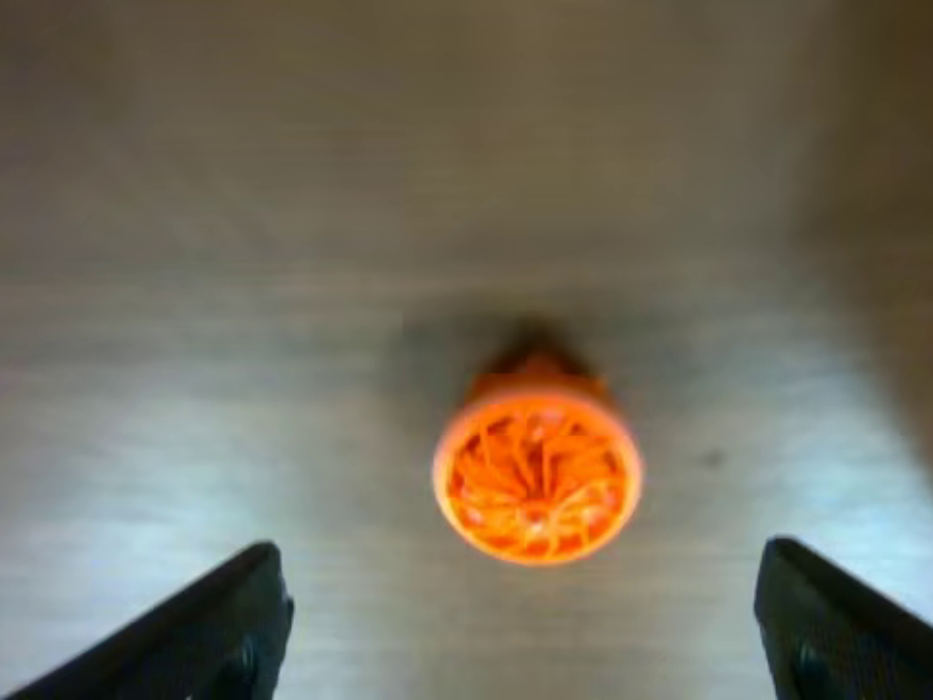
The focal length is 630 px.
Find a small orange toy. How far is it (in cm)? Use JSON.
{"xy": [537, 473], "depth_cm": 15.0}
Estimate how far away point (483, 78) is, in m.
0.139
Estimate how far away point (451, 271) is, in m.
0.158
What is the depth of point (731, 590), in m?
0.199
